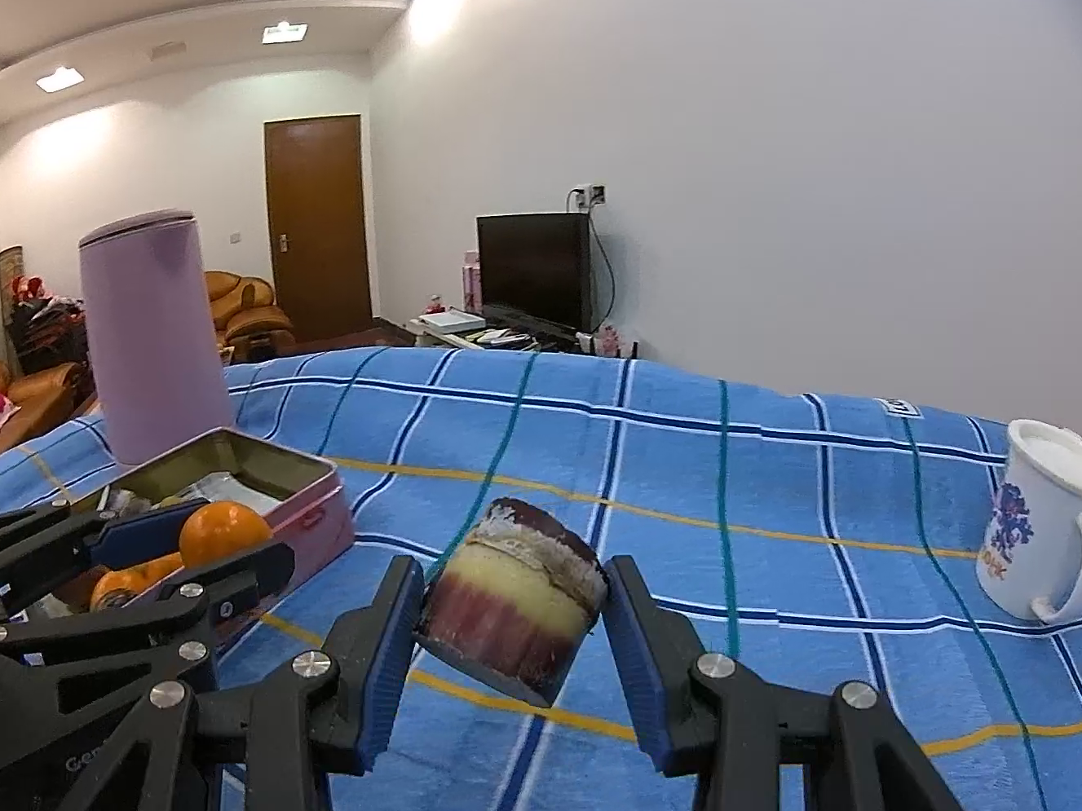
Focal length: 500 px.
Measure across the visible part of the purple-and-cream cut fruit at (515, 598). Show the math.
Real span: about 3.3 cm
Endpoints: (447, 563), (585, 634)
Apparent span = sqrt((585 - 447)^2 + (634 - 563)^2) = 155 px
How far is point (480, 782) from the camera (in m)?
0.149
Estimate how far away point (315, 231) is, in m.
3.863
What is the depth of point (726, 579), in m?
0.243
